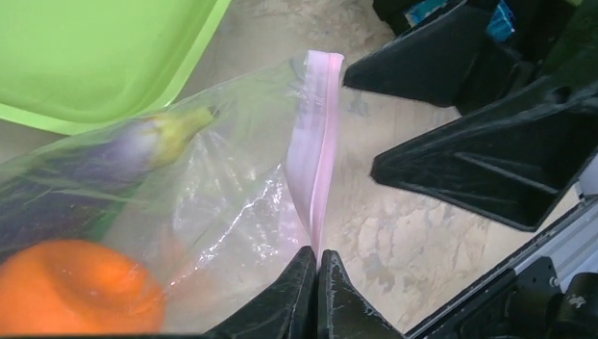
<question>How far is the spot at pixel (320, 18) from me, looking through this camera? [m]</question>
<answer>About 0.439 m from the camera.</answer>
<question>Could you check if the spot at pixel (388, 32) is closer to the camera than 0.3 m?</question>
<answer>no</answer>
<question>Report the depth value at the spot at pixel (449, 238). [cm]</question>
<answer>I'd say 48.0 cm.</answer>
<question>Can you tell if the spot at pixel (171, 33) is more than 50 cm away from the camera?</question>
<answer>no</answer>
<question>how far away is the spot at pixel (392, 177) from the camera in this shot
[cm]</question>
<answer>Looks like 18.2 cm.</answer>
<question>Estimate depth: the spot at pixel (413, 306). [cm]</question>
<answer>Somewhere near 44.5 cm.</answer>
